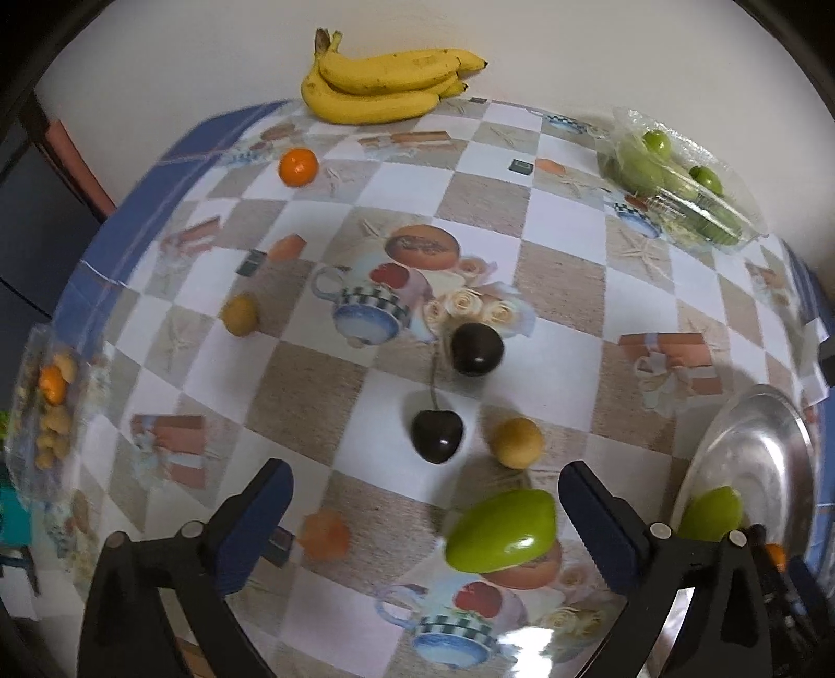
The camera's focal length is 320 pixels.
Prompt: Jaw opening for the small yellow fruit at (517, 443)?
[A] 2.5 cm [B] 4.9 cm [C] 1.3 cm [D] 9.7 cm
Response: A

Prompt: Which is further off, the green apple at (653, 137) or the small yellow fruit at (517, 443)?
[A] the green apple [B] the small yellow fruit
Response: A

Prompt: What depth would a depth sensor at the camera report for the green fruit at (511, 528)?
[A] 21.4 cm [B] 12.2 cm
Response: B

